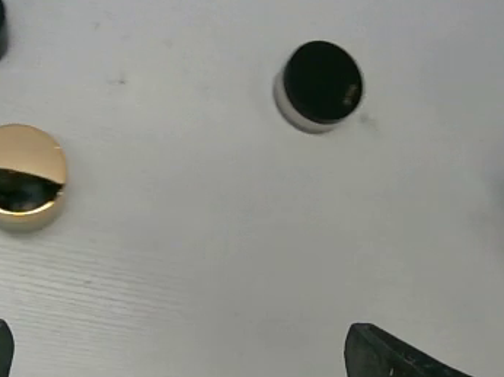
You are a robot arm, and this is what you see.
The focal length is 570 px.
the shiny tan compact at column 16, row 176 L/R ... Left
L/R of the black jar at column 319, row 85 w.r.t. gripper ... Right
